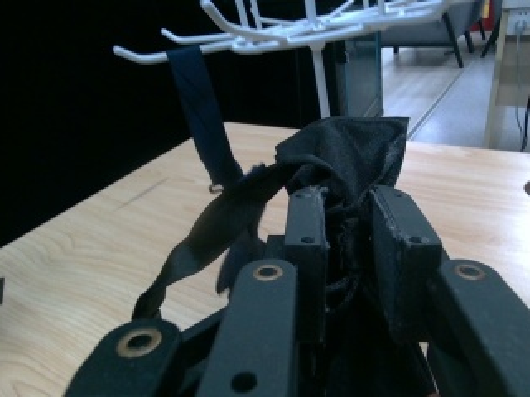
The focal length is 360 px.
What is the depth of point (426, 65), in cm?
321.2
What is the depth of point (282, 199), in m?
0.433
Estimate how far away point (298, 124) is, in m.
1.465
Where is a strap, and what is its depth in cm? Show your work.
Pixel: (191, 78)
Endpoints: (188, 121), (219, 111)
Span in the image = sqrt((219 - 188)^2 + (121 - 111)^2) = 33 px
Actual span: about 1.8 cm
Distance = focal length * actual span / span in the image = 360 * 1.8 / 33 = 19.6 cm
